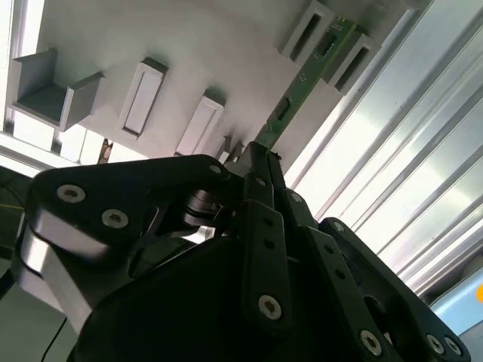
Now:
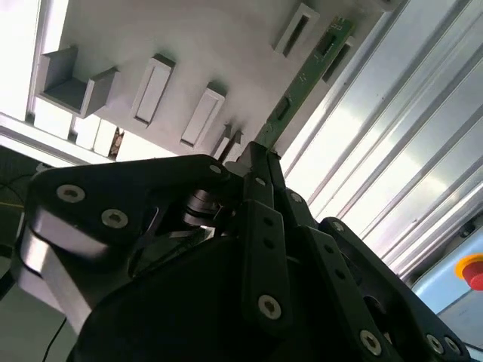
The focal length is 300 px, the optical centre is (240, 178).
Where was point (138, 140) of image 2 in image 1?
[128, 152]
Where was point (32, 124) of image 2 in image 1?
[11, 134]
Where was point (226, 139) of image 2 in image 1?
[226, 154]
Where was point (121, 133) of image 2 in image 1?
[110, 144]
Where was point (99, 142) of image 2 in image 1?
[85, 153]
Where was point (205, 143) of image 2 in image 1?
hidden
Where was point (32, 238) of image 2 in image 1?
on the gripper
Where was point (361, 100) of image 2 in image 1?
[377, 109]
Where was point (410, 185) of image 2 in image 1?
[429, 200]
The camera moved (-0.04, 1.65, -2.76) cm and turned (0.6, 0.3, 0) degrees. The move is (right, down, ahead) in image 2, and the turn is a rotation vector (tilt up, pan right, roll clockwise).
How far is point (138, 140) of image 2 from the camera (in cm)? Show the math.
In image 1: (128, 152)
Lens distortion: small
Corrected for the turn = (128, 152) rotated by (-0.6, -0.3, 0) degrees = (126, 155)
Disparity in y = 155 - 140 = 15 px
Pixels from centre = 155 - 178 = -23 px
Depth = (focal length * move down - pixels from centre * move ahead) / disparity = (300 * 1.65 - (-23) * (-2.76)) / 15 = (495 - 63.48) / 15 = 431.52 / 15 = 28.8 cm
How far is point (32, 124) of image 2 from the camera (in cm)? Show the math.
In image 1: (11, 134)
Lens distortion: small
Corrected for the turn = (11, 134) rotated by (-0.6, -0.3, 0) degrees = (9, 137)
Disparity in x = 9 - 32 = -23 px
Pixels from centre = 9 - 240 = -231 px
Depth = (focal length * move right - pixels from centre * move ahead) / disparity = (300 * (-0.04) - (-231) * (-2.76)) / (-23) = (-12 - 637.56) / (-23) = -649.56 / (-23) = 28.2 cm
